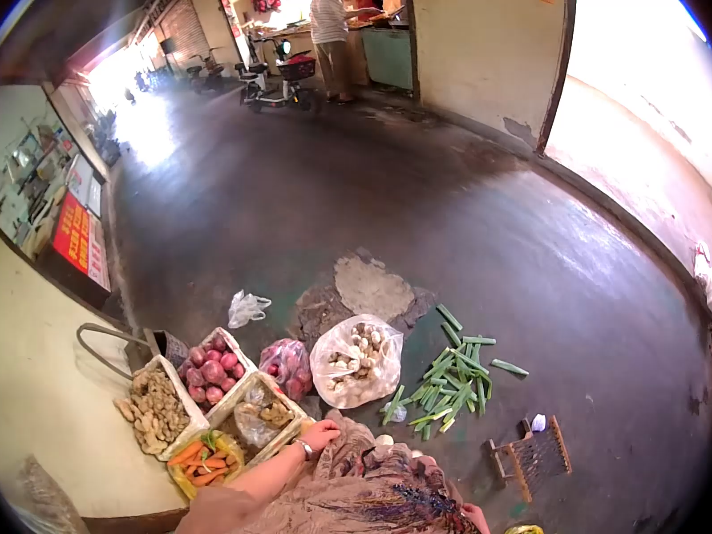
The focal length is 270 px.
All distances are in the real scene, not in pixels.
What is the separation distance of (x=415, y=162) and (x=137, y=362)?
2.224 m

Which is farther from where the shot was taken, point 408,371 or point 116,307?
point 116,307

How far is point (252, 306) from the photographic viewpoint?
57.79 inches

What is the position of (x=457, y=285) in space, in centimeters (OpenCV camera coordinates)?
(55.5, 9.9, 142.4)

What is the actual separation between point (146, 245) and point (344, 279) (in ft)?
5.759

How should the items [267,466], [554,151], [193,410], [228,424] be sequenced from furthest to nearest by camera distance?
1. [554,151]
2. [228,424]
3. [193,410]
4. [267,466]

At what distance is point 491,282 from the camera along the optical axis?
1.391 meters

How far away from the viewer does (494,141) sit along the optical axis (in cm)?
180.0

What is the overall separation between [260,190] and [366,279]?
1096 mm

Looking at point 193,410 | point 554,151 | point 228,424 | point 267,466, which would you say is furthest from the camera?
point 554,151

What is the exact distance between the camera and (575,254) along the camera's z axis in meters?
1.331

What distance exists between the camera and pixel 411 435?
1.069 m

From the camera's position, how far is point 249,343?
53.77 inches

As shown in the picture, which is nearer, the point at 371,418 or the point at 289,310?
the point at 371,418

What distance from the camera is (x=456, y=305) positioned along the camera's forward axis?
1351 millimetres

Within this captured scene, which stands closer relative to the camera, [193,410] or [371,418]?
[193,410]

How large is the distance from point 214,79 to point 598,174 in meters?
5.890

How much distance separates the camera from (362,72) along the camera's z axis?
2232 millimetres

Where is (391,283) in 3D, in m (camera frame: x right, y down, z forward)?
(0.189, 0.088, 1.466)

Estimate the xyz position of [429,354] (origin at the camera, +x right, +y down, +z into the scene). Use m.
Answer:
(0.354, 0.422, 1.248)

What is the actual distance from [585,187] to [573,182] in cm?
11.9

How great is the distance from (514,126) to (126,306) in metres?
3.286

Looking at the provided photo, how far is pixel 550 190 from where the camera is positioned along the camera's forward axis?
1599mm
